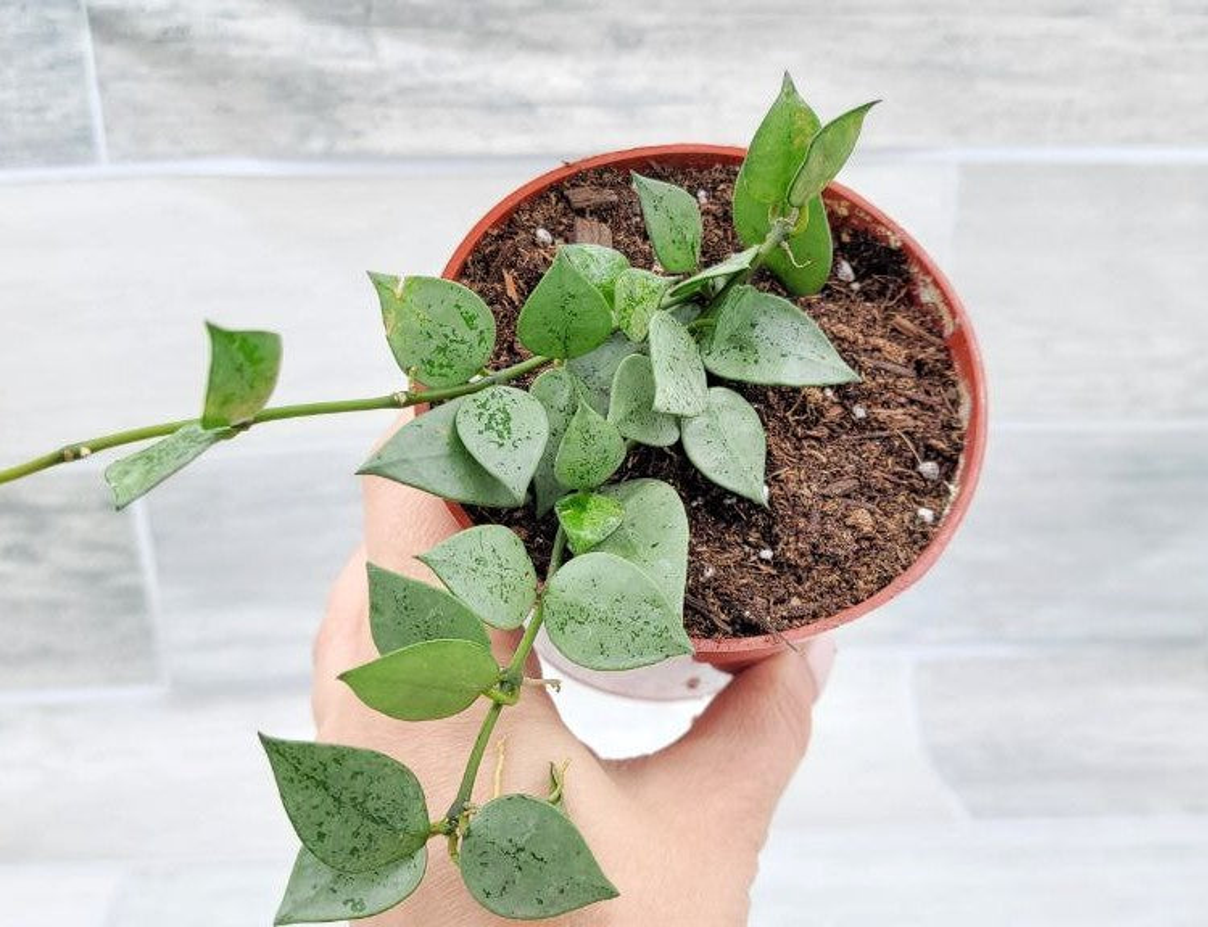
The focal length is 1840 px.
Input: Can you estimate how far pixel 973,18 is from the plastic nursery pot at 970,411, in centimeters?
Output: 19.3
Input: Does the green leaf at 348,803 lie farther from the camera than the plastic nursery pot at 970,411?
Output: no
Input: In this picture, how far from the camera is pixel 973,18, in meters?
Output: 0.530
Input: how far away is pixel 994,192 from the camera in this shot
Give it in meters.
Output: 0.547
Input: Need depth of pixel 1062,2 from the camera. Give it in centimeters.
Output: 52.9
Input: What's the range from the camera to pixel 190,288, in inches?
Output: 21.2
